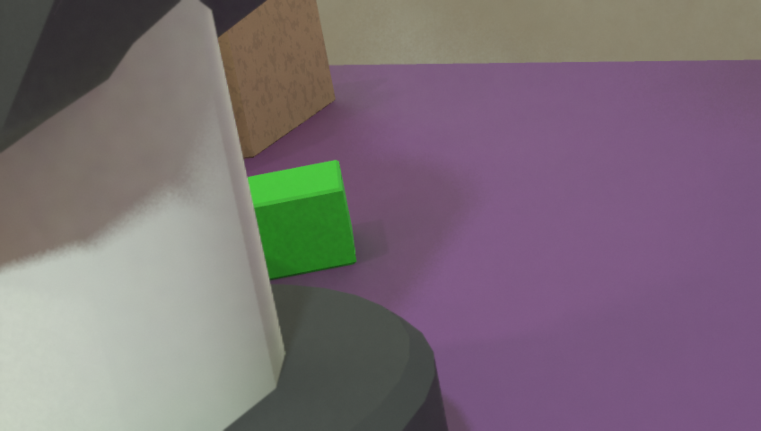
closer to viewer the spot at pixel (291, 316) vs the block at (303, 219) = spot at pixel (291, 316)
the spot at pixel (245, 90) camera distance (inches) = 24.7
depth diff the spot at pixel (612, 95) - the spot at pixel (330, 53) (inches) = -20.7
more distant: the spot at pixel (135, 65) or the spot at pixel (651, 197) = spot at pixel (651, 197)
